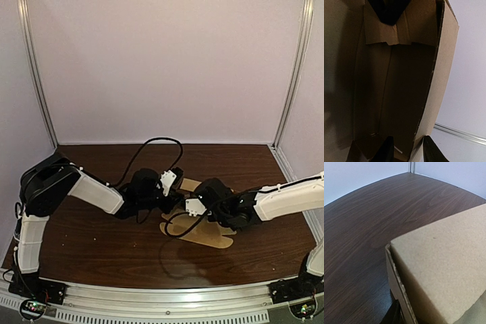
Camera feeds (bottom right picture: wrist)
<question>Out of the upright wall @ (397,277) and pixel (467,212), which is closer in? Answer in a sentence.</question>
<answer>Checking the upright wall @ (397,277) against pixel (467,212), the one with less depth is the upright wall @ (397,277).</answer>
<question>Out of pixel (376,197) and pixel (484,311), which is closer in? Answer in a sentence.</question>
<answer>Checking pixel (376,197) against pixel (484,311), the one with less depth is pixel (484,311).</answer>
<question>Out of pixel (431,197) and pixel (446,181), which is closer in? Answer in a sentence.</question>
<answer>Checking pixel (431,197) against pixel (446,181), the one with less depth is pixel (431,197).</answer>
